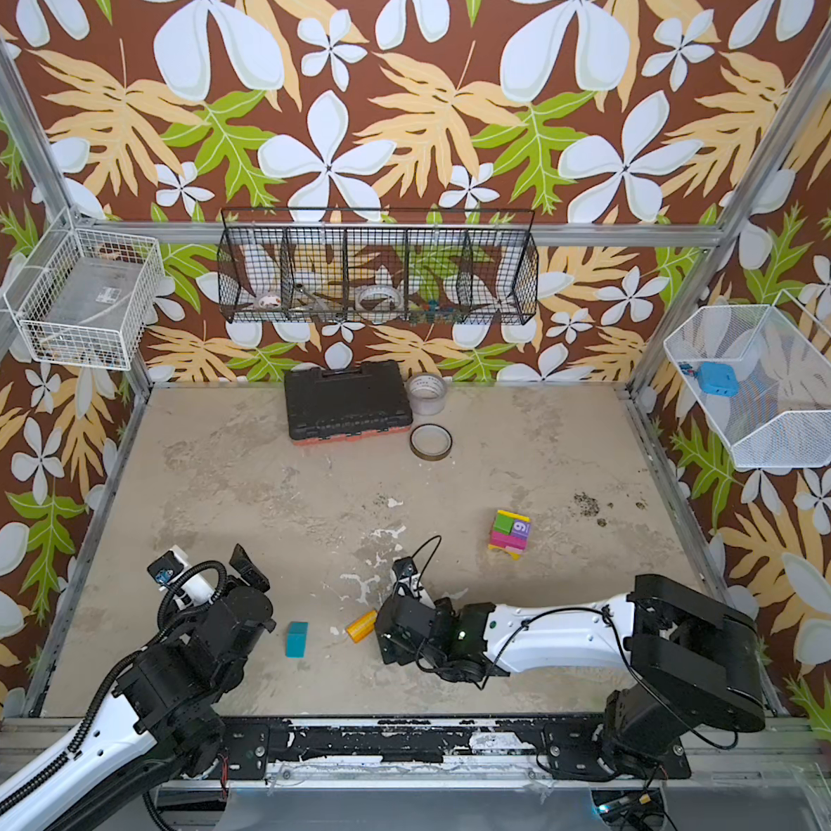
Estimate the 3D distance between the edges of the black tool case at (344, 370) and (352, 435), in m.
0.186
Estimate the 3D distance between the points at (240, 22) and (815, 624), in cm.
119.8
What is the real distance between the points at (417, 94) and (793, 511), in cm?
86.6
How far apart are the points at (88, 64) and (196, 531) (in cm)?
76.7
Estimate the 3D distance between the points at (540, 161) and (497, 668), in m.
0.790
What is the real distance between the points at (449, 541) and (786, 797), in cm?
59.7
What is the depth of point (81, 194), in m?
0.903
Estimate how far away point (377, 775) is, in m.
0.743
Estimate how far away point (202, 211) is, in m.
0.935
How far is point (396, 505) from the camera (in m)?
1.024
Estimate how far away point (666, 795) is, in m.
0.724
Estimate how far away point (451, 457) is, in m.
1.098
